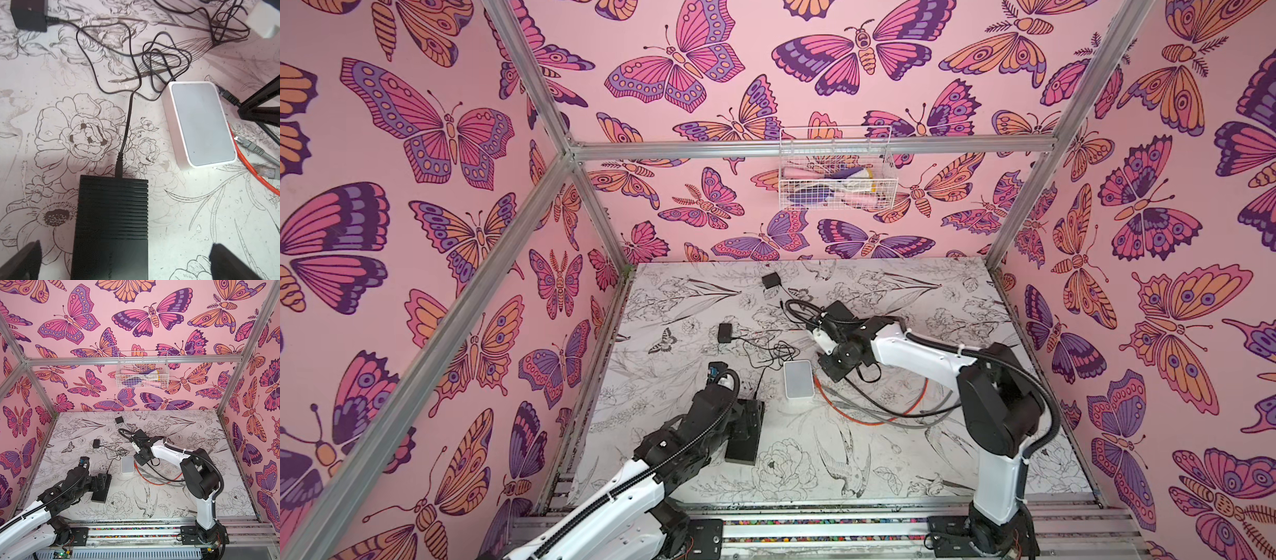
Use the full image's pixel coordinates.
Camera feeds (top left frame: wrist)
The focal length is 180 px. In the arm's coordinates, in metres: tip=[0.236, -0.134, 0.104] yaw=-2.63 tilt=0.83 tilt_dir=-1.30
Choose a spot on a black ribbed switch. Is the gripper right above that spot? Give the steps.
Black ribbed switch: pixel (111, 244)
Spot straight below the gripper: (103, 240)
Gap right in the image ≈ 0.007 m
Gap up in the image ≈ -0.004 m
Image right, in the arm's axes = (cos(yaw), sin(yaw)) = (cos(-2.63), sin(-2.63)) = (-0.872, -0.490)
Image up, in the arm's axes = (-sin(yaw), cos(yaw)) = (0.490, -0.872)
Move = gap right * image right + gap up * image up = 0.007 * (-0.872, -0.490) + (-0.004) * (0.490, -0.872) = (-0.008, 0.000) m
Target = tip + move = (0.236, -0.134) + (-0.008, 0.000) = (0.228, -0.134) m
Length of the move = sqrt((-0.008)^2 + 0.000^2) = 0.008 m
Lined up (within 0.02 m)? 0.008 < 0.02, so yes
